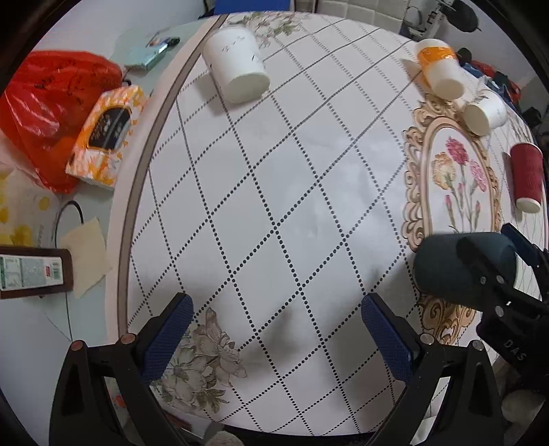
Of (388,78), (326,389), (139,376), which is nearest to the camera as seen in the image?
(139,376)

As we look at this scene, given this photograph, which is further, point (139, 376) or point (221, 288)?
point (221, 288)

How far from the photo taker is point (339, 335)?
188 millimetres

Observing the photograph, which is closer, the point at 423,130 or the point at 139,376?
the point at 139,376

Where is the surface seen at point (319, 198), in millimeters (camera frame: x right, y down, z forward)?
(43, -34, 200)

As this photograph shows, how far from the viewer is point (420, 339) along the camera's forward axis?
2.49 inches

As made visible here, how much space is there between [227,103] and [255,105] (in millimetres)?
36

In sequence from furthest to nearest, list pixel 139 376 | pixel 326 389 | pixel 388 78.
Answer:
pixel 388 78 > pixel 326 389 > pixel 139 376

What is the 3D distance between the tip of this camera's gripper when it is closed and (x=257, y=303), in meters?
0.075

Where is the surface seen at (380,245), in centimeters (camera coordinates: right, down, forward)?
(10.5, 1.2, 19.3)

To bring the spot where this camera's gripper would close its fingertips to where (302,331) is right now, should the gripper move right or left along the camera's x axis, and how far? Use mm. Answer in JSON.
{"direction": "right", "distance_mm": 27}

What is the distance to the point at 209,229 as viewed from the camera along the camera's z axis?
204 mm

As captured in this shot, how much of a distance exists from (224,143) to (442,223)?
26.6cm

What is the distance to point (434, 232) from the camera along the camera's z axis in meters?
0.190

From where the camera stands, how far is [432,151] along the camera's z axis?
0.646 feet

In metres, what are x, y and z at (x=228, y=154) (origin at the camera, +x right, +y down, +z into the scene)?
(-0.051, -0.083, 0.209)

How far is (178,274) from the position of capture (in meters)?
0.202

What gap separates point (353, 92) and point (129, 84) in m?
0.376

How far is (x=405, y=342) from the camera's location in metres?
0.064

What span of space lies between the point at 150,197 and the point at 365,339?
28.5 centimetres

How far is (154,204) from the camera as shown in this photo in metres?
0.210

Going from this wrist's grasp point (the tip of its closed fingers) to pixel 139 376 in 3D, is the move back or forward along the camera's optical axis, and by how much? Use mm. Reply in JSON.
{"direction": "back", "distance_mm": 85}

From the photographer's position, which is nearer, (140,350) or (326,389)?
(140,350)

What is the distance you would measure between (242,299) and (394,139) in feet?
0.799

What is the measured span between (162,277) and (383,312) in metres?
0.211

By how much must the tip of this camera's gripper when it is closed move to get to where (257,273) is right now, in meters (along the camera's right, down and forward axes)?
(-0.017, 0.004, 0.067)

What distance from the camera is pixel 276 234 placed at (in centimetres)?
20.0
